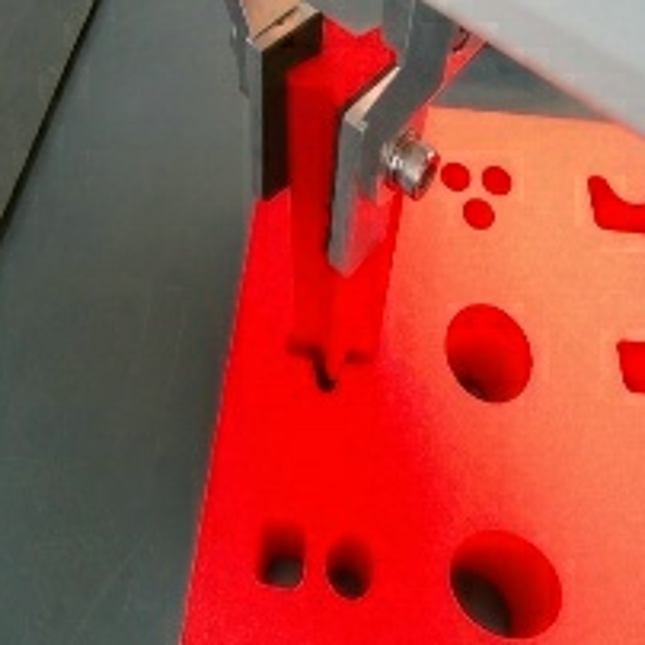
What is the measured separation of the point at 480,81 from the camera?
1.179 feet

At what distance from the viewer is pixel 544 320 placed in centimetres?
22.2

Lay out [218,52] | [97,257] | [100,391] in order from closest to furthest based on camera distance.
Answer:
[100,391] < [97,257] < [218,52]

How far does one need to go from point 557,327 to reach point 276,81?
15.2cm

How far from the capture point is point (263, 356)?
0.213 metres

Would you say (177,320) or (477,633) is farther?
(177,320)

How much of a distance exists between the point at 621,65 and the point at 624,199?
21.8cm

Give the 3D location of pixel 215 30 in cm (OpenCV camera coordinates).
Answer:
(-8.3, -17.1, 38.0)

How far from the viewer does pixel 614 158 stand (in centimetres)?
26.2

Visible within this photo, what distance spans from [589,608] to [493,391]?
3.36 inches

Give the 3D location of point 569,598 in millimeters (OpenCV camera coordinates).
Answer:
(84, 71, 178)

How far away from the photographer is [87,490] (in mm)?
237

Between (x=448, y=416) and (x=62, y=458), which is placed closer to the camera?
(x=448, y=416)

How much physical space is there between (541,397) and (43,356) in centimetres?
24.9

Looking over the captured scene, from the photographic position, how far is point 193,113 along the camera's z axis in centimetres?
34.2

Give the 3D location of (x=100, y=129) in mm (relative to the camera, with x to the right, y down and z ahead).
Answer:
(-155, -101, 335)

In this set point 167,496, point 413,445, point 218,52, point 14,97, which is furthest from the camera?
point 218,52

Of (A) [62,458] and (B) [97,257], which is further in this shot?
(B) [97,257]

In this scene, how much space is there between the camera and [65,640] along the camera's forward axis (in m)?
0.210

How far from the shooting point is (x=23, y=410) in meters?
0.252

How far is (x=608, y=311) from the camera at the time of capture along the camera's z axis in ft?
0.739

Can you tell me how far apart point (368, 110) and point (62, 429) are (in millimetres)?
209

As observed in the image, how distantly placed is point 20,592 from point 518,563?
213 millimetres
